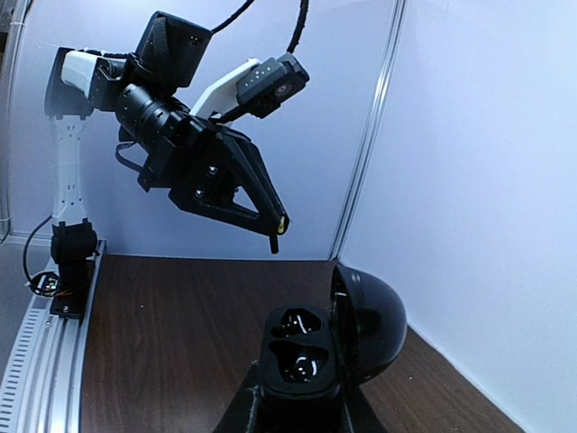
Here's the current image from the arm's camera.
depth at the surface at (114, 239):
701 mm
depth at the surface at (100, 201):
658 mm
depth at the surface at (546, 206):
453 mm
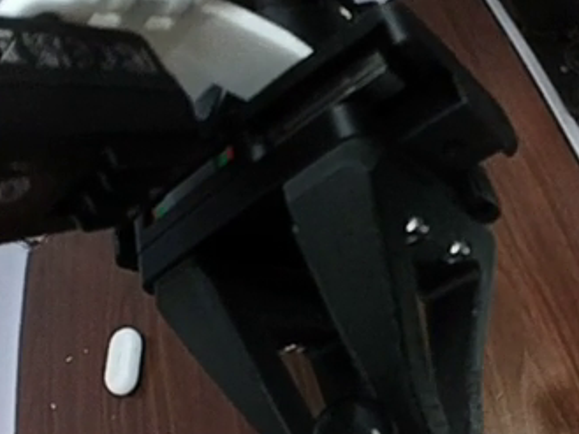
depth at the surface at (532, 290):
362 mm
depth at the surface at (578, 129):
391 mm
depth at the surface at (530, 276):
366 mm
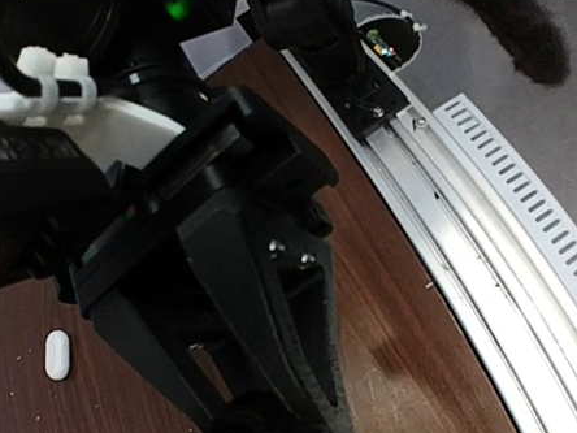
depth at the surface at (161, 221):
122 mm
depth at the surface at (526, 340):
301 mm
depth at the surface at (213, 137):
125 mm
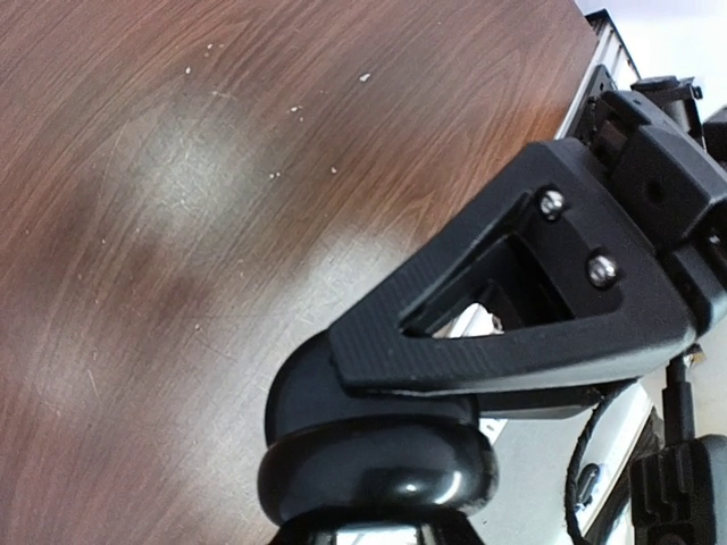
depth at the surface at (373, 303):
82 mm
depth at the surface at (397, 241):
279 mm
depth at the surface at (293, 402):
73 mm
